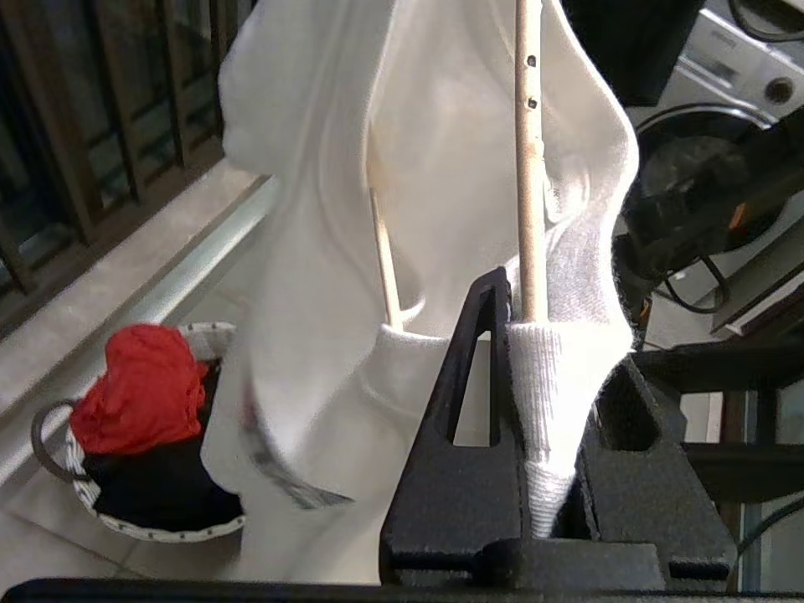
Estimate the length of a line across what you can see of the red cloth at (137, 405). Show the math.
Real size ≈ 19.9 cm
Edge pixels: (133, 454), (144, 324)
Size in the image = √((144 - 133)² + (454 - 324)²) = 130 px
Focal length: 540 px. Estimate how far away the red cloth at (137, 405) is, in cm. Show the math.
Depth = focal length × real size / size in the image = 540 × 19.9 / 130 = 82.7 cm
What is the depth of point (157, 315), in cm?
105.6
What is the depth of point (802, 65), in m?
1.08
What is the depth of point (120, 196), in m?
0.99
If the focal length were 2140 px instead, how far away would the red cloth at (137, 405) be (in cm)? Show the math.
Depth = focal length × real size / size in the image = 2140 × 19.9 / 130 = 327.6 cm
